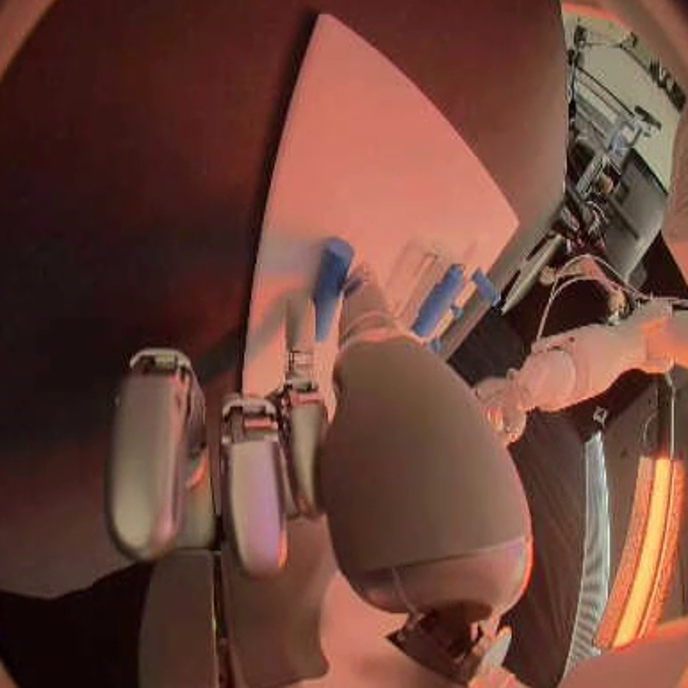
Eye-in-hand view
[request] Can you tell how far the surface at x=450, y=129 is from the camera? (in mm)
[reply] 110mm
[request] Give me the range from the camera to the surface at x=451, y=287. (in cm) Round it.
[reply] 19cm
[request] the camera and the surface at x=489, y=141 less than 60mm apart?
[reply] No
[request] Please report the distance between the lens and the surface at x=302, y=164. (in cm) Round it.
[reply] 8cm
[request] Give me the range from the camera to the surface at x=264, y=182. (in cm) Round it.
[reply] 8cm
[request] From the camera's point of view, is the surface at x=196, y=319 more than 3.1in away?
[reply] Yes
